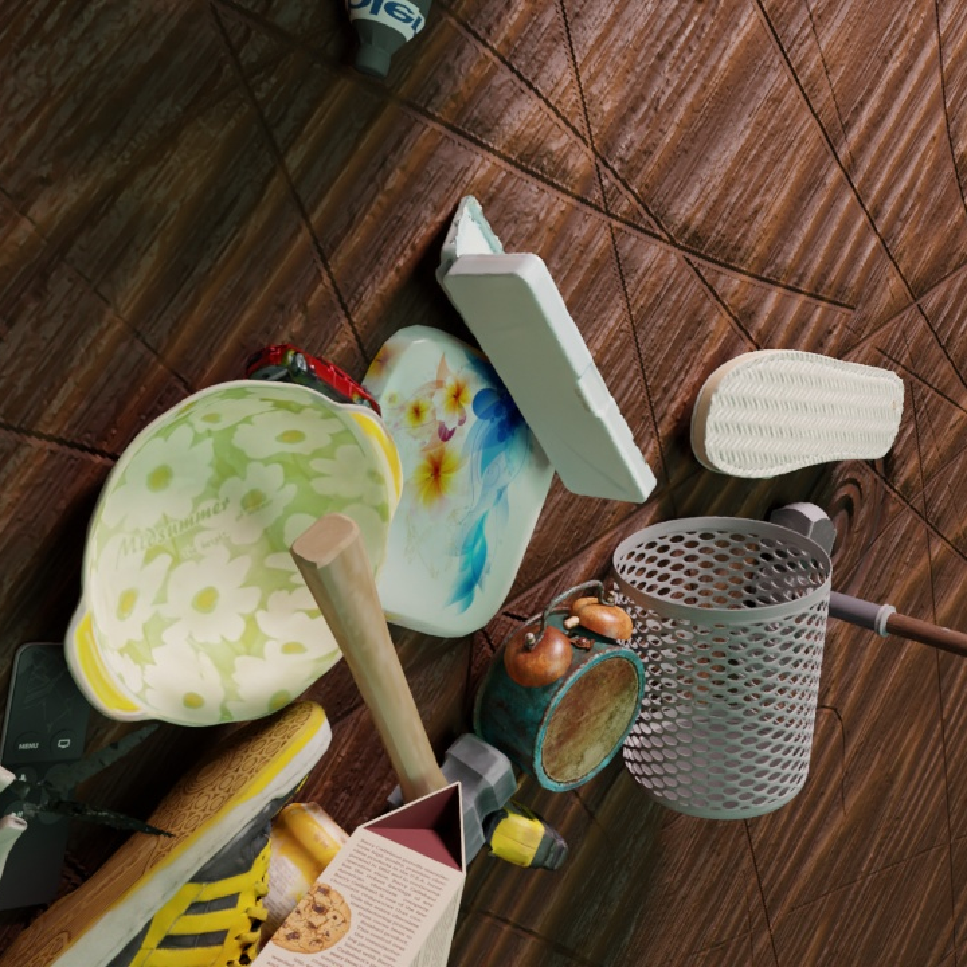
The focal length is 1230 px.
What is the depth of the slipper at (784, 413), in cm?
102.7
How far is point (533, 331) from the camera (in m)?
0.741
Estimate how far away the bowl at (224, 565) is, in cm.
67.1
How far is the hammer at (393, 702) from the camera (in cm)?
73.6
